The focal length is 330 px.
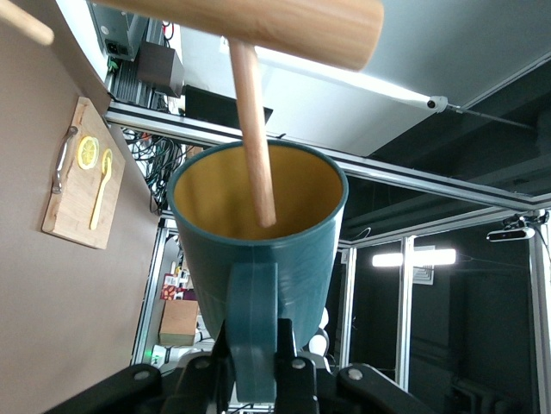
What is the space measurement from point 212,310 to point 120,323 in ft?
4.24

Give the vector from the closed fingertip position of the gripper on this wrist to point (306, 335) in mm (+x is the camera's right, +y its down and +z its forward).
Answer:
(26, 5, 17)

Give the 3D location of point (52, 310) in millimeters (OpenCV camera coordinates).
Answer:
(-418, 184, 611)

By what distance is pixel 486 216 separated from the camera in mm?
1096

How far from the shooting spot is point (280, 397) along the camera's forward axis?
0.302 ft

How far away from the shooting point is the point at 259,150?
5.56 inches

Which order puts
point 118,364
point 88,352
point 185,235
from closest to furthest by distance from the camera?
point 185,235 < point 88,352 < point 118,364

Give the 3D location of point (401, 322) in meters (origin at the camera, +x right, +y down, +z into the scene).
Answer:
(0.536, 0.484, 1.443)

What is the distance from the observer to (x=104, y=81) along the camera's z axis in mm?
678

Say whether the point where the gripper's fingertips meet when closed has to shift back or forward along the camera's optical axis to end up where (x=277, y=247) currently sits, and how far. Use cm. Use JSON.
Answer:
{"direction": "back", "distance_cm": 3.8}

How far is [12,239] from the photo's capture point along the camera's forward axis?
0.45m

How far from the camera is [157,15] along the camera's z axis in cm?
10.9

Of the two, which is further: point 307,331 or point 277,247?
point 307,331

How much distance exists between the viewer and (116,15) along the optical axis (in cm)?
57.3

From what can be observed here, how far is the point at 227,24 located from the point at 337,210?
0.08 m

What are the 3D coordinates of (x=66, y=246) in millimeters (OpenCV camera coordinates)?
(-400, 67, 626)

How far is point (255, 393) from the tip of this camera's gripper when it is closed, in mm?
28

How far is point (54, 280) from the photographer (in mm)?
601

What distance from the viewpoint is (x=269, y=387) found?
0.451ft

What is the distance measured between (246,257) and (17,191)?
0.46 m

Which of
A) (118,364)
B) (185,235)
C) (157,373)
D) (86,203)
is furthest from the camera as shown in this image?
(118,364)

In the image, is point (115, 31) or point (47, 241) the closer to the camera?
point (47, 241)

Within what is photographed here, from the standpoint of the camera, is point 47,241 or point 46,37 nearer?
point 46,37

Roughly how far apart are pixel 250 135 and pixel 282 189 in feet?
0.21

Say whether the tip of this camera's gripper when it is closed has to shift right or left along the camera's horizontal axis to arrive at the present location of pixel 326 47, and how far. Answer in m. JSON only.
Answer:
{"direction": "right", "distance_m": 0.027}

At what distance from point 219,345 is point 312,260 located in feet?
0.17

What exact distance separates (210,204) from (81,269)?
27.19 inches
